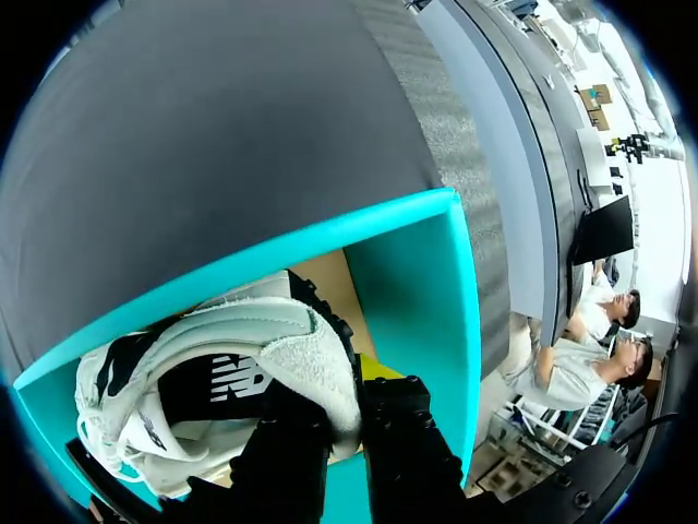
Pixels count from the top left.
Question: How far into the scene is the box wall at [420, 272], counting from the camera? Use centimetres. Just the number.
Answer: 10.8

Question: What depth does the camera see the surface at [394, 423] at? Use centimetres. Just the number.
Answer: 6.6

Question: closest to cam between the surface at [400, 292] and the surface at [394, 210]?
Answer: surface at [394, 210]

